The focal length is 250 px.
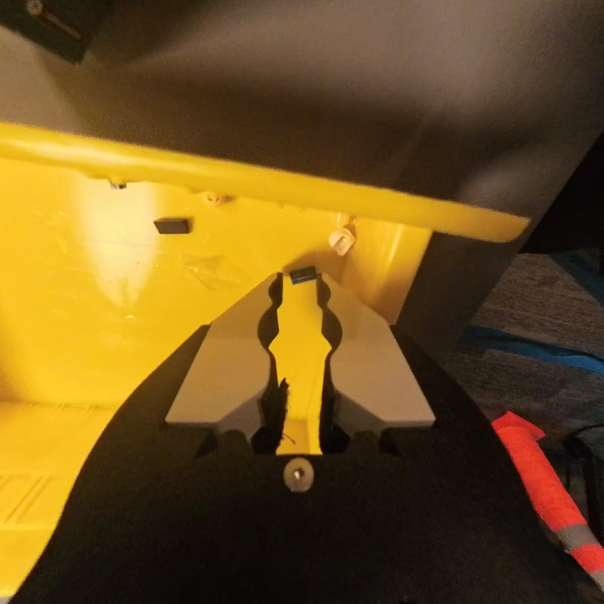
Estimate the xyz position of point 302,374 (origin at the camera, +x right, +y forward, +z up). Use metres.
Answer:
(0.000, 0.196, -0.056)

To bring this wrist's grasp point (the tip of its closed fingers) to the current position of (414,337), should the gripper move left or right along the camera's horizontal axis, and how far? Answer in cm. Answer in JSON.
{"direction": "right", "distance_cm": 8.3}

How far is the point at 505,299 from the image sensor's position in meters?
0.992

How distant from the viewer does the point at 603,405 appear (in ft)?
4.218

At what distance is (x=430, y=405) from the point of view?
6.8 cm

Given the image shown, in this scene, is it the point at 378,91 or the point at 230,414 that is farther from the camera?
the point at 378,91

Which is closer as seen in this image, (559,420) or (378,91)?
(378,91)

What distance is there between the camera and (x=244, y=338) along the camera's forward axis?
0.089 meters

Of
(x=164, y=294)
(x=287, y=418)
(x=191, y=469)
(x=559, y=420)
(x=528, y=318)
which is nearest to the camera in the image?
(x=191, y=469)

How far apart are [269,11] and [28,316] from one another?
21.6 cm

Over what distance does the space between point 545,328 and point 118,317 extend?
1.451 m

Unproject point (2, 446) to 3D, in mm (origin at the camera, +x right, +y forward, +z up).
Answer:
(-207, 175, -100)

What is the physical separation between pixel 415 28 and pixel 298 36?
0.162ft

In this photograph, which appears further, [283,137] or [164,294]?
[164,294]

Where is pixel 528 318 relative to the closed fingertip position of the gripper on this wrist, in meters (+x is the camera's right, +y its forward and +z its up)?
(0.924, 0.883, -0.081)

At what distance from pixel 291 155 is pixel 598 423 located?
2129 millimetres

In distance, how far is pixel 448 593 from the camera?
3.7 centimetres

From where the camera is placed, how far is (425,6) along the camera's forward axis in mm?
104

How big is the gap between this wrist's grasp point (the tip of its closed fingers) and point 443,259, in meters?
0.089

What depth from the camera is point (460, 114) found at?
122 mm

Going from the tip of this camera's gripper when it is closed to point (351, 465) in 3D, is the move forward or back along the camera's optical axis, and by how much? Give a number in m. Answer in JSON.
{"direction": "back", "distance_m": 0.101}

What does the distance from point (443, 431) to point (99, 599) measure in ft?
0.228

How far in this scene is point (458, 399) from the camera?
0.227ft

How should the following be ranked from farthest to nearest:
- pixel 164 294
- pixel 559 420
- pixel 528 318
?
pixel 559 420 > pixel 528 318 > pixel 164 294

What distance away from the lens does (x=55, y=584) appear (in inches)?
1.57

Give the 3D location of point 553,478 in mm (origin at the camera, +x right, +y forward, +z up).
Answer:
(1122, 1132, -791)

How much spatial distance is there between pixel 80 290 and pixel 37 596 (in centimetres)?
16.0
